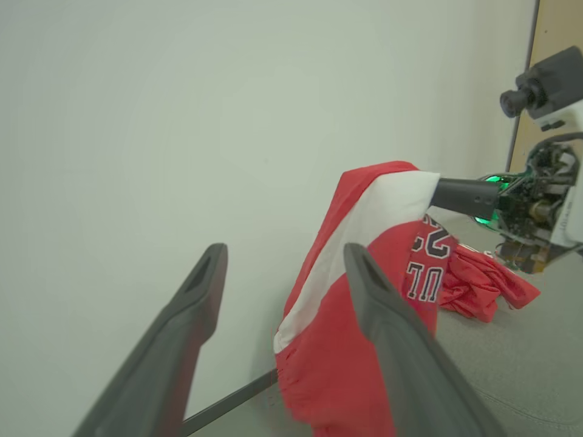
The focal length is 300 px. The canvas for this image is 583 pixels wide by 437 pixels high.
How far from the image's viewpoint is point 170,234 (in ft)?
1.679

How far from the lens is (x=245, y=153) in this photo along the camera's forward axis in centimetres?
56.3

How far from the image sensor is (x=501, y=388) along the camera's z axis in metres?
0.390

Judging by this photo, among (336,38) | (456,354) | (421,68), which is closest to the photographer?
(456,354)

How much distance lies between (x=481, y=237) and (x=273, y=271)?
2.076 ft

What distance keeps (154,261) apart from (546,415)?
0.600 m

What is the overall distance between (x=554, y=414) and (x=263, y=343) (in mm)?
534

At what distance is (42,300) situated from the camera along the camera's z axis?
41.3 centimetres

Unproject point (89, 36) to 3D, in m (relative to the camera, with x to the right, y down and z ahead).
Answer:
(-0.265, -0.240, 0.370)

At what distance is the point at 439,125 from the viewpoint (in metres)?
0.989

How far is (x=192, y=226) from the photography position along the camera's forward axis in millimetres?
535

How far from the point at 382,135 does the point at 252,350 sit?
641 millimetres

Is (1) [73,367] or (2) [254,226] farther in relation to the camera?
(2) [254,226]

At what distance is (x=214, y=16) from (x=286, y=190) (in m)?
0.344

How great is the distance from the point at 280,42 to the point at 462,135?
0.837m

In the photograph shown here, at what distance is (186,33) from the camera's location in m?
0.440

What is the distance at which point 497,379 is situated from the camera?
40.2cm

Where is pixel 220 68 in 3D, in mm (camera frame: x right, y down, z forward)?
(-119, -252, 489)

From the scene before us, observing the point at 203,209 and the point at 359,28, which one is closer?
the point at 203,209

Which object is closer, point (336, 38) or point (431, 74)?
point (336, 38)

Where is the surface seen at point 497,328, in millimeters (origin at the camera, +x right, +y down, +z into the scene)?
(334, 179, 476)

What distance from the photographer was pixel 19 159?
361 millimetres

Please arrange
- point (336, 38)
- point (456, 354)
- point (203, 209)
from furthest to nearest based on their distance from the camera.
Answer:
point (336, 38) > point (203, 209) > point (456, 354)
